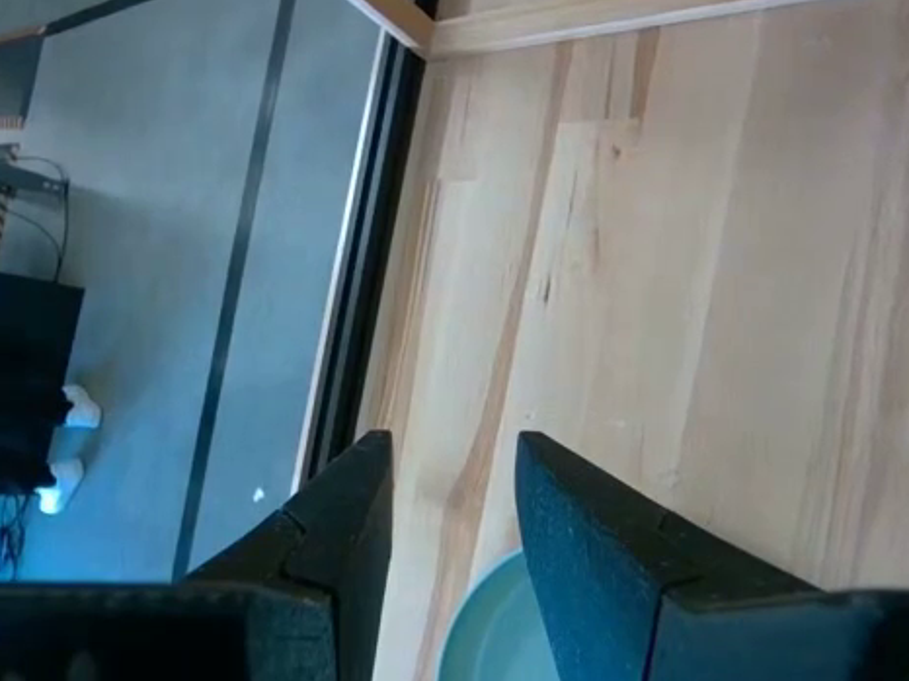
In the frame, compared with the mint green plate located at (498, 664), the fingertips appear higher.
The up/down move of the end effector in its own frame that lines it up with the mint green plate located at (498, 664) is 19 centimetres down.
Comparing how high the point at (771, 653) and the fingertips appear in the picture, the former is lower.
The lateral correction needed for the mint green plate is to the right.
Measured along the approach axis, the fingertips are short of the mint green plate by 14 centimetres.
